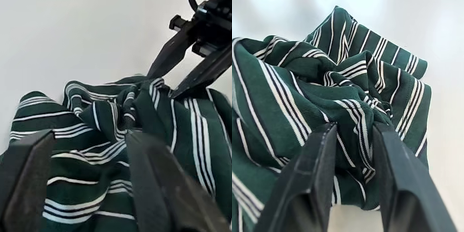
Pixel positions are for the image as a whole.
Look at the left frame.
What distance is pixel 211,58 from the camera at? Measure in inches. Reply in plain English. Pixel 211,58 sits 8.0in from the camera.
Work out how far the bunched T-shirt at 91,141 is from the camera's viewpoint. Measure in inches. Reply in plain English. The bunched T-shirt at 91,141 appears at a camera distance of 6.7in.
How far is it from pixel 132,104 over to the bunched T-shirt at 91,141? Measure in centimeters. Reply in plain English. The real-world distance between pixel 132,104 and the bunched T-shirt at 91,141 is approximately 4.9cm.
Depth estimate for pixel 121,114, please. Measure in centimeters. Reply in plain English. Pixel 121,114 is at a depth of 18.2cm.
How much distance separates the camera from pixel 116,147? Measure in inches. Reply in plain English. From the lens, pixel 116,147 is about 6.7in away.
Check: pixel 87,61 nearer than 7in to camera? no
